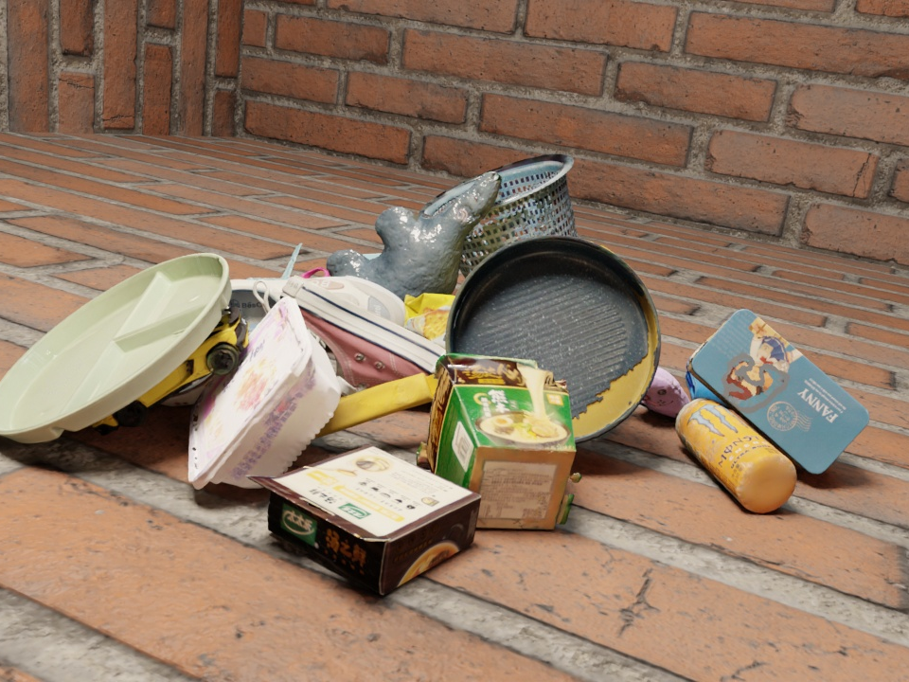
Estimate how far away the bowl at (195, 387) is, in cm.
82.5
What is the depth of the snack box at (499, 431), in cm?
69.8
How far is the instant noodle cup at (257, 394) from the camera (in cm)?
71.0
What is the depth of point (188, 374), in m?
0.72
